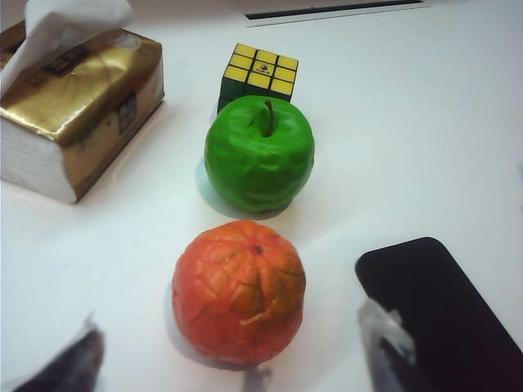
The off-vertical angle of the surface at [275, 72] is 90 deg.
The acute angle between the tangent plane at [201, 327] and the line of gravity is 21 deg.
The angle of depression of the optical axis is 49 deg.
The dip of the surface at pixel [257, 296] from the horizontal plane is 30 deg.
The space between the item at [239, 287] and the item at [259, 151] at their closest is 4.7 cm.
